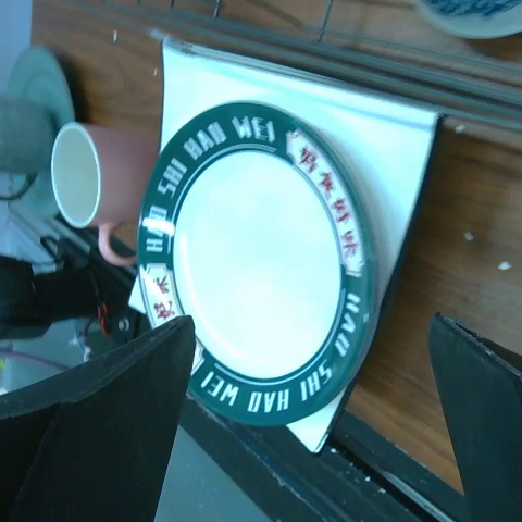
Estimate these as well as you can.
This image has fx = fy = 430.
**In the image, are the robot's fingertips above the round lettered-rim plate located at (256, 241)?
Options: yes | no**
no

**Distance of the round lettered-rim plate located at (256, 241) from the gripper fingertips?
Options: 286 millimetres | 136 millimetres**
136 millimetres

